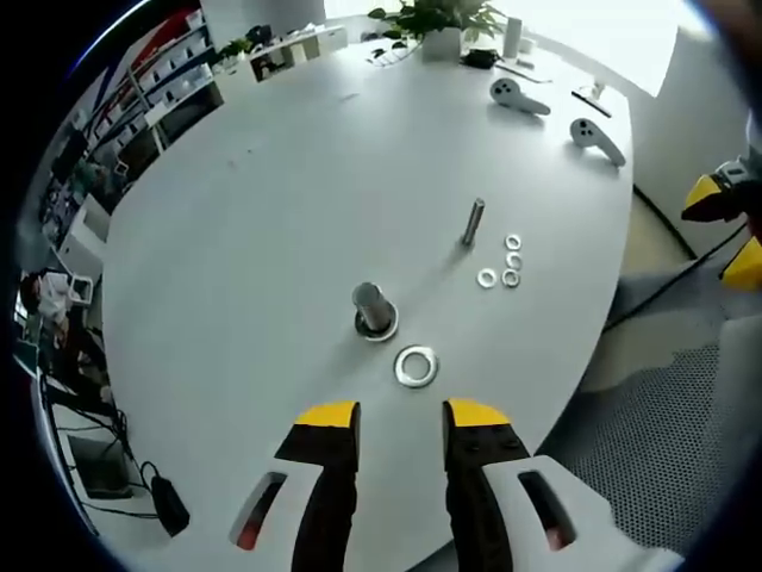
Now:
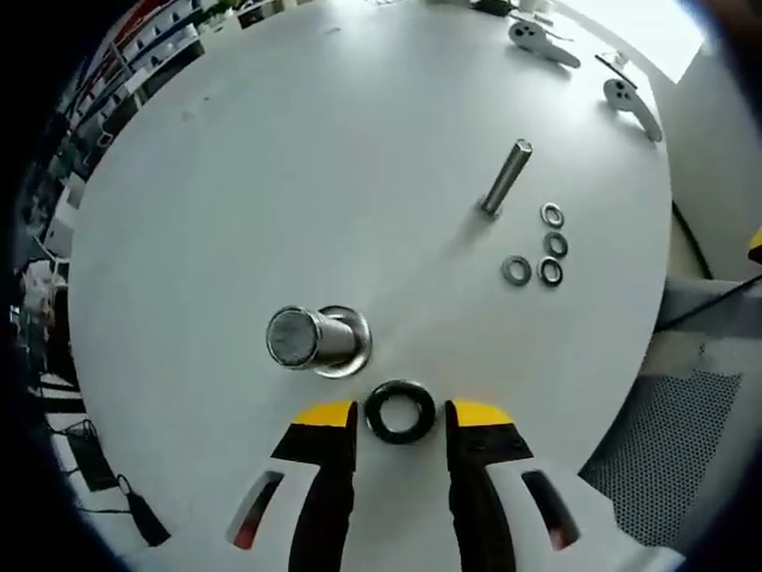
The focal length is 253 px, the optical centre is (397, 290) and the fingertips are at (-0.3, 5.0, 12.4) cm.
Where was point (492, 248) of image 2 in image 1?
[469, 268]
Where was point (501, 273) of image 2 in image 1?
[475, 283]
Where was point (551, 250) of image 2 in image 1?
[512, 266]
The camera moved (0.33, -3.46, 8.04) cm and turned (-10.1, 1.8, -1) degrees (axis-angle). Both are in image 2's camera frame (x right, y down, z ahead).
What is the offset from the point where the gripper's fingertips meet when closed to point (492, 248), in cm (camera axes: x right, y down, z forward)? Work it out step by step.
Match in image 1: (469, 268)
Lens distortion: too large to triangulate
Estimated depth ~ 14.2 cm
Right of the camera ~ 5.6 cm
Down from the camera ~ -2.5 cm
From the fingertips = (right, down, depth) - fingertips = (5.6, -2.5, 14.2) - (-0.3, 5.0, 12.4) = (5.9, -7.5, 1.8) cm
Between the fingers? no
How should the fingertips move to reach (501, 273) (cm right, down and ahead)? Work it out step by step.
Match in image 1: (475, 283)
Lens distortion: small
Without the rotation = (475, 283) rotated by (10.1, -1.8, 1) degrees = (468, 239)
Disparity in y = 239 - 273 = -34 px
Pixels from centre = 239 - 290 = -51 px
Depth = (focal length * move down - pixels from centre * move ahead) / disparity = (253 * (-3.46) - (-51) * 8.04) / (-34) = (-875.38 - (-410.04)) / (-34) = -465.34 / (-34) = 13.7 cm
Right of the camera ~ 6.0 cm
Down from the camera ~ -1.0 cm
From the fingertips = (right, down, depth) - fingertips = (6.0, -1.0, 13.7) - (-0.3, 5.0, 12.4) = (6.3, -6.0, 1.3) cm
Between the fingers? no
